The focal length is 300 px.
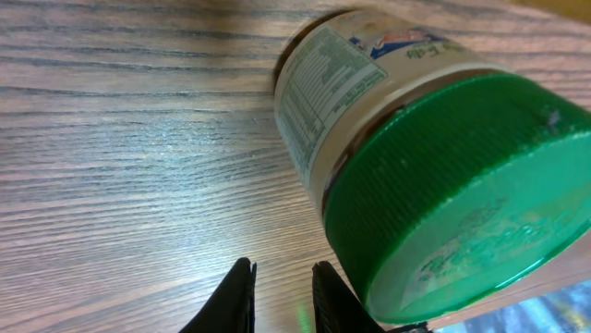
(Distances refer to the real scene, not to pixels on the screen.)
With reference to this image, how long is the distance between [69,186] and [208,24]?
0.09 metres

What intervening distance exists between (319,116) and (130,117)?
7.2cm

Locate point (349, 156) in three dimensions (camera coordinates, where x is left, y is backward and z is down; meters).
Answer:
(-0.014, -0.072, -0.002)

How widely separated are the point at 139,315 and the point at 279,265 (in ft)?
0.32

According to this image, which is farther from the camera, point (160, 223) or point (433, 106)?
point (160, 223)

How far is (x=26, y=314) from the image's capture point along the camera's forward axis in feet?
0.53

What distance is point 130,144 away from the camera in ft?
0.39

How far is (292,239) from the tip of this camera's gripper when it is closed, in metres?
0.10

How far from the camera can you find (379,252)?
61 mm

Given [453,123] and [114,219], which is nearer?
[453,123]

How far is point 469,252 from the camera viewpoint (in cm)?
6.8

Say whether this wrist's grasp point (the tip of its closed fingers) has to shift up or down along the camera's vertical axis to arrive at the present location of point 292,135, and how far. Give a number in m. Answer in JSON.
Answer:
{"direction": "up", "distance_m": 0.045}

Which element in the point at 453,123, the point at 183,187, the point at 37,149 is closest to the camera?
the point at 453,123

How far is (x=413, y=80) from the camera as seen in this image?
0.232ft

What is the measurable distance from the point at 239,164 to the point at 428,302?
9.3 cm

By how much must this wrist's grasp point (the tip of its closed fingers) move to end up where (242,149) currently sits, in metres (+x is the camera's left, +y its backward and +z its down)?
(0.022, -0.039, -0.042)

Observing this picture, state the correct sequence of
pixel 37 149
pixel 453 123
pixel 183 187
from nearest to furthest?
pixel 453 123 < pixel 37 149 < pixel 183 187

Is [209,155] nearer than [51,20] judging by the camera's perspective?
No

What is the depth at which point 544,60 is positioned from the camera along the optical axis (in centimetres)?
15.3

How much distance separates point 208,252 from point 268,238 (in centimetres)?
3.6

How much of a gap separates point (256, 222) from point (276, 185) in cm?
2.8

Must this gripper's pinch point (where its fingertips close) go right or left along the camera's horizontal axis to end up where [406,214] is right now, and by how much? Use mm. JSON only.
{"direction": "right", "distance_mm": 22}

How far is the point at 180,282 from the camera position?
184 mm

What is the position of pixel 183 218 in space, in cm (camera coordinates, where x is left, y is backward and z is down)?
(5.5, -15.1, 2.7)

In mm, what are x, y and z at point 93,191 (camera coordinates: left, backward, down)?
(84, -126, 11)

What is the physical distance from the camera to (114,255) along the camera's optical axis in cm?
15.3

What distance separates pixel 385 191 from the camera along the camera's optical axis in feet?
0.20
